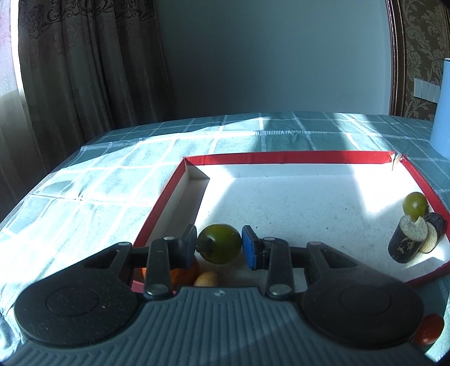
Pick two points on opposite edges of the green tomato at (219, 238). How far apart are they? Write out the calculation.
Actual size ~ 3.0 cm
Endpoints: (218, 264), (220, 223)
Size in pixels = sqrt((220 - 218)**2 + (264 - 223)**2) = 41 px
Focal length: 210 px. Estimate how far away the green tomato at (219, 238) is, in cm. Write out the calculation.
Distance = focal length * actual size / size in pixels = 210 * 3.0 / 41 = 15.4 cm
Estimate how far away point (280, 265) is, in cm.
7.6
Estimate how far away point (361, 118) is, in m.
0.461
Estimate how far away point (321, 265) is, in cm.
7.3
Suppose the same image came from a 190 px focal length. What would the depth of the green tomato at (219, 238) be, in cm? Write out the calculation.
Distance = focal length * actual size / size in pixels = 190 * 3.0 / 41 = 13.9 cm
